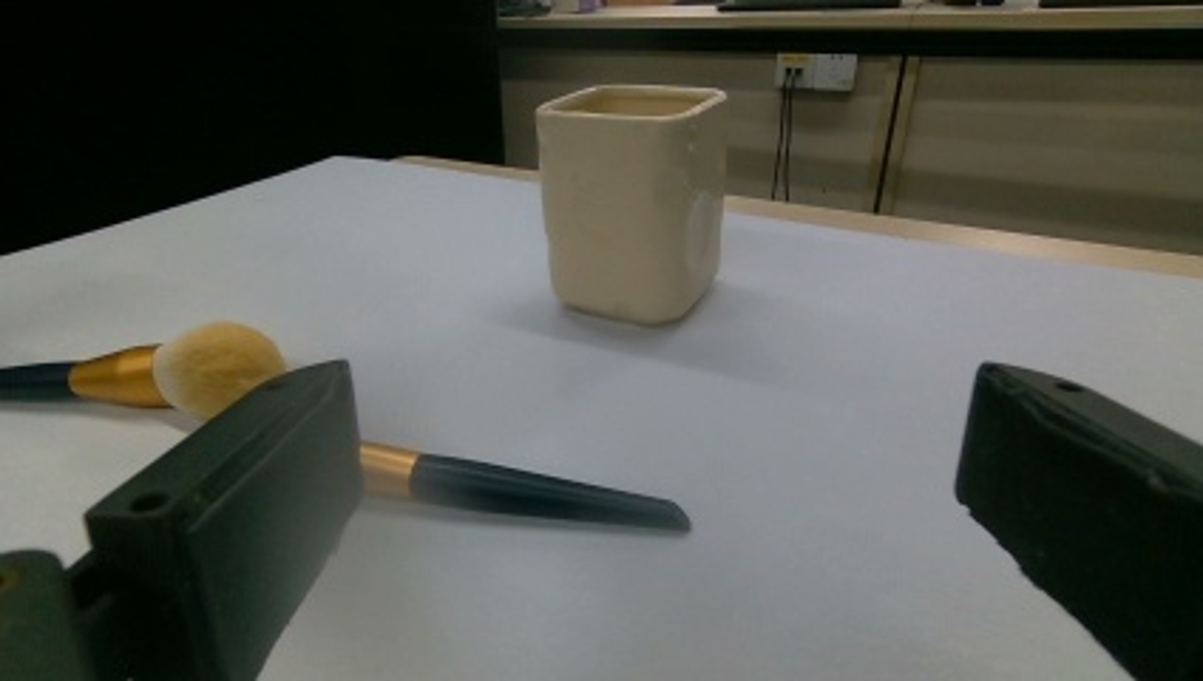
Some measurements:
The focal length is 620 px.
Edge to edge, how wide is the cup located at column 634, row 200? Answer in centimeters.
around 9.4 cm

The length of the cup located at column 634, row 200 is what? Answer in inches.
around 5.3 in

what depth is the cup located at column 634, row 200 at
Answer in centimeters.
around 28.9 cm

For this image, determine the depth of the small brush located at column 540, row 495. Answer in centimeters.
around 21.3 cm

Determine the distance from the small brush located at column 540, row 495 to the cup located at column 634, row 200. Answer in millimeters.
around 145 mm

